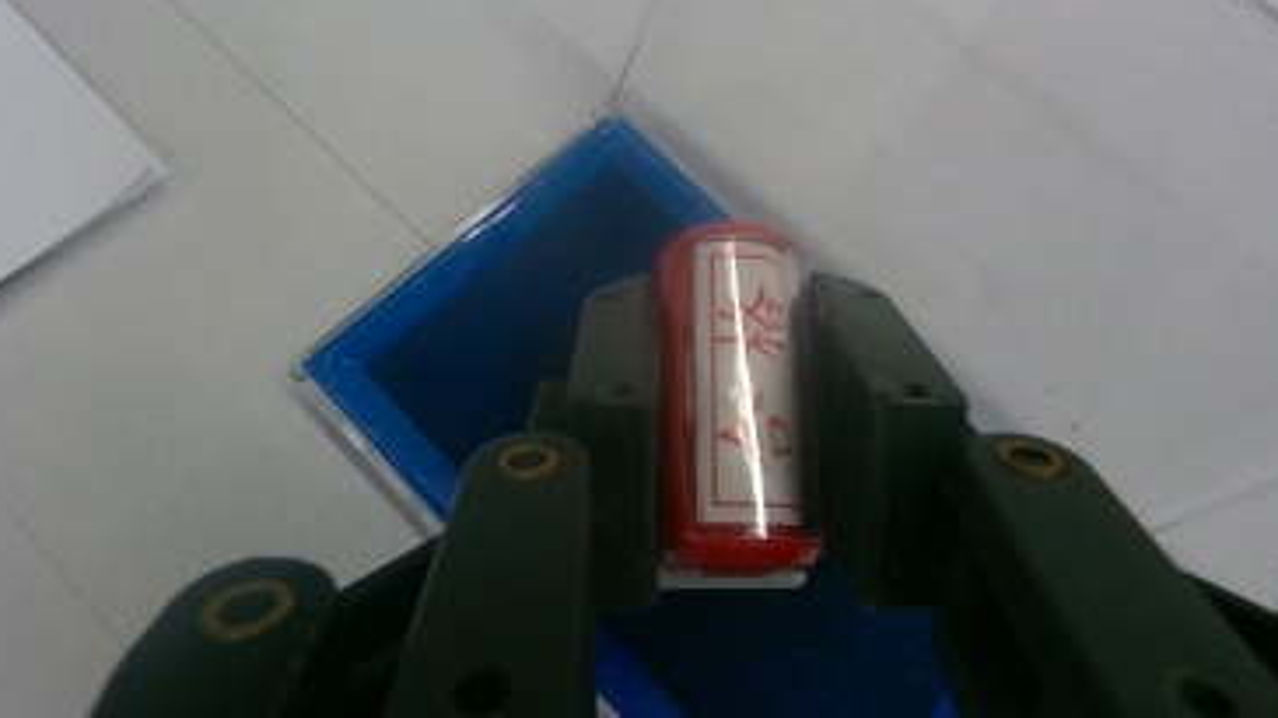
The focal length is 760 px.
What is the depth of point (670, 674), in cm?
13.0
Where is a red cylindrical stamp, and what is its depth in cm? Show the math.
Position in the image: (730, 271)
Edges: (732, 225), (741, 571)
Apparent span = √((741 − 732)² + (571 − 225)²) = 346 px
Real span ≈ 4.5 cm
Distance = focal length × real span / apparent span = 760 × 4.5 / 346 = 9.9 cm
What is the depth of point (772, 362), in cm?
9.6
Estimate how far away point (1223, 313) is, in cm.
18.4
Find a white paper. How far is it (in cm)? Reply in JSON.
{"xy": [40, 162], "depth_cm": 16.5}
